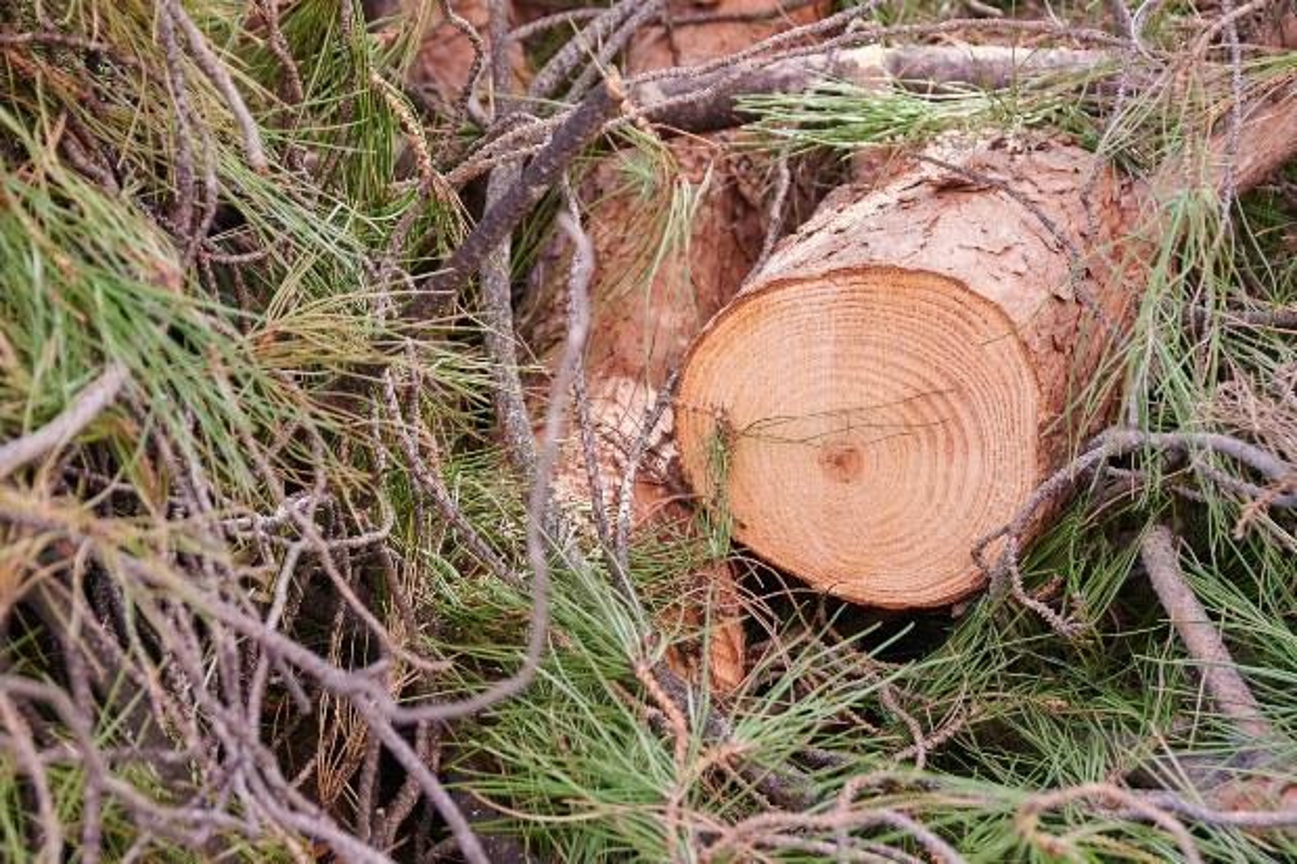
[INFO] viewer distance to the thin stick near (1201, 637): 5.0 ft
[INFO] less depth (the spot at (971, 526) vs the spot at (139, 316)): The spot at (139, 316)
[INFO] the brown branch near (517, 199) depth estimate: 4.6 ft
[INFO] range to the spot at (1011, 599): 5.2 ft
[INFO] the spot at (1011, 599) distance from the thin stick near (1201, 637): 0.4 ft
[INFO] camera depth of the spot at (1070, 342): 5.1 ft
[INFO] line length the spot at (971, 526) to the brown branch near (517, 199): 1.3 ft
